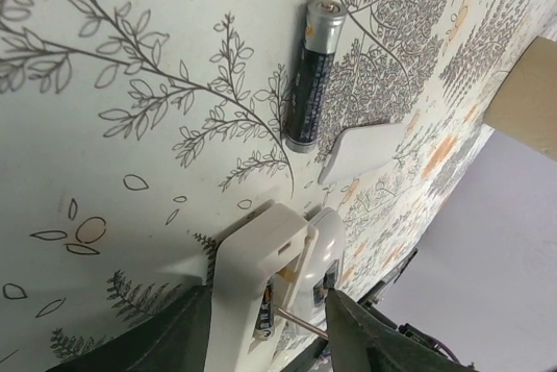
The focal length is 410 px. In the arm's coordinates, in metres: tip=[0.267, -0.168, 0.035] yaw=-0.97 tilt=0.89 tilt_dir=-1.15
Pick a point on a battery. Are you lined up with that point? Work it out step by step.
Battery: pixel (325, 19)
Spot straight below the gripper: (263, 293)
Gap right in the picture: about 0.035 m
Gap up in the picture: about 0.083 m
Picture right, in the arm's axes = (cos(yaw), sin(yaw)) = (cos(-0.97), sin(-0.97)) = (0.565, -0.825)
Picture up, in the arm's axes = (-sin(yaw), cos(yaw)) = (0.825, 0.565)
Move = gap right * picture right + gap up * picture up = 0.035 * (0.565, -0.825) + 0.083 * (0.825, 0.565) = (0.088, 0.018) m
Target = tip + move = (0.267, -0.168) + (0.088, 0.018) = (0.355, -0.150) m
Distance to move = sqrt(0.088^2 + 0.018^2) = 0.090 m
Lined up (within 0.02 m)? 0.090 >= 0.02, so no
